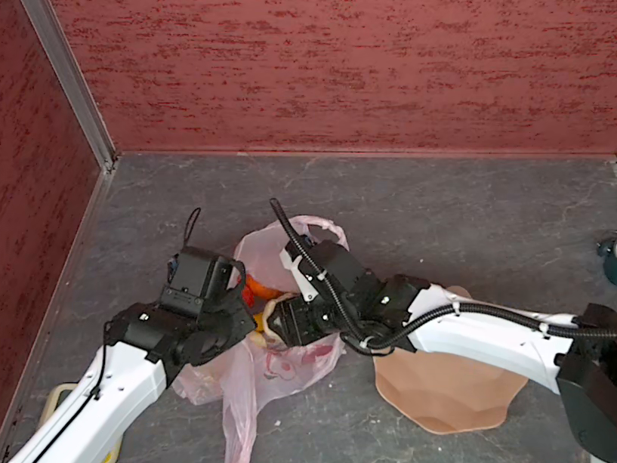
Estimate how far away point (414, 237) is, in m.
1.103
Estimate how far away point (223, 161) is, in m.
1.231
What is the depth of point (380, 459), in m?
0.829
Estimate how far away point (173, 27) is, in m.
1.021
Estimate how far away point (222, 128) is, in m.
1.225
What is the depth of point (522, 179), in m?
1.207
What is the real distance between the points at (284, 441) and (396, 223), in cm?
47.4
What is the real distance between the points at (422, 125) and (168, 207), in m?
0.575
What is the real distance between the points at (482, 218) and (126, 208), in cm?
74.3
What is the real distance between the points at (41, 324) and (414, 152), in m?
0.848
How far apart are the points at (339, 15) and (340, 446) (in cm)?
73.4
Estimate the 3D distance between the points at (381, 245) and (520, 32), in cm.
48.3
